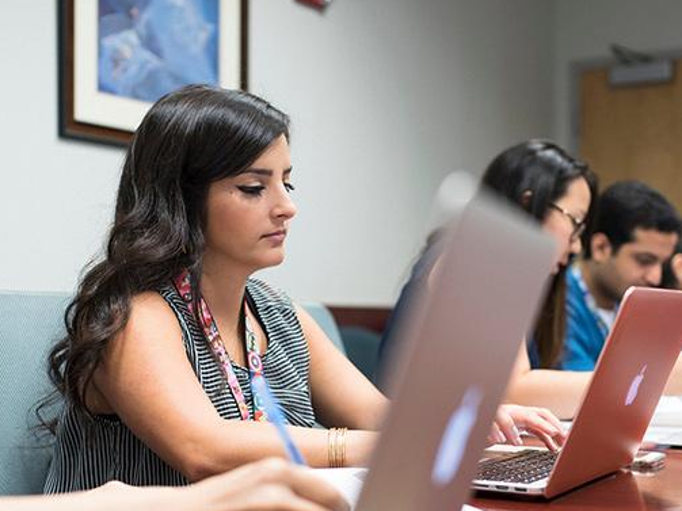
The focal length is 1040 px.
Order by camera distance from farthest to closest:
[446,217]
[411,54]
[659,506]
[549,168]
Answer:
[411,54]
[549,168]
[659,506]
[446,217]

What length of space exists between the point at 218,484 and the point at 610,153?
15.0 feet

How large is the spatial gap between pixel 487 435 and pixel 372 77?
10.4ft

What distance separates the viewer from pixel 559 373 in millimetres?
1933

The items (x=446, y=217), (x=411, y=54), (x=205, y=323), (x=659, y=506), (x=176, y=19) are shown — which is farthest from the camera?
(x=411, y=54)

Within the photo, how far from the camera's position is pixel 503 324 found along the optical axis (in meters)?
0.51

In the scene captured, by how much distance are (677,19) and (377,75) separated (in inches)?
74.6

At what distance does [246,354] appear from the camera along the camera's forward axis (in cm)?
157

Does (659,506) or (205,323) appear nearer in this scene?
(659,506)

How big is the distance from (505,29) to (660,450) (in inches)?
136

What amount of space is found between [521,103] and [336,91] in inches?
63.9

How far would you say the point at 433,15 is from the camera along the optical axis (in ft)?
13.3

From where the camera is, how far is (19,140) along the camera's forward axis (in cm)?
237

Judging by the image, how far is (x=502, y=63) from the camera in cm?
464

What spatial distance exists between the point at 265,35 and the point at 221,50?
0.23 metres

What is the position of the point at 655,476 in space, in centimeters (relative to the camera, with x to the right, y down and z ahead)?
(38, 27, 124)

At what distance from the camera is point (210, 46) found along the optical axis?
291cm

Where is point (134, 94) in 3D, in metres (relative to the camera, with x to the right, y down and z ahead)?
(-0.52, -0.41, 2.68)

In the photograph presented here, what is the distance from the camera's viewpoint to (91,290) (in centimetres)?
143

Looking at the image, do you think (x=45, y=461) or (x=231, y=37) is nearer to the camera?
(x=45, y=461)

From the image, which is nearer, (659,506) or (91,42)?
(659,506)

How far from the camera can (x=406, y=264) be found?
3.88m

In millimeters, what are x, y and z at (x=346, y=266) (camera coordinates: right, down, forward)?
(19, 37, 3490)
